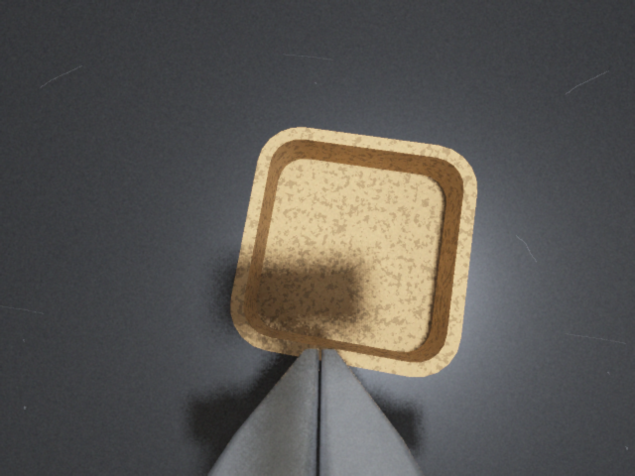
Query: How far back from the lens is the tray at (356, 250), in centimetres? Roughly is fine.
Result: Around 17cm
Query: How far back from the lens is point (530, 446), in centimetres? Roughly is fine.
Result: Around 16cm
Query: How far back from the lens is point (465, 45), in centimetres? Roughly is fine.
Result: Around 19cm
Query: How far back from the lens is point (227, 412), in centimetres? Roughly is fine.
Result: Around 17cm
Query: How far back from the lens is point (101, 59), in centimetres? Roughly is fine.
Result: Around 20cm
Query: How far back from the lens is point (461, 17), in centimetres? Roughly is fine.
Result: Around 19cm
Query: Does point (444, 361) lie farther from the camera than point (164, 361)? Reply YES or NO.
Result: NO
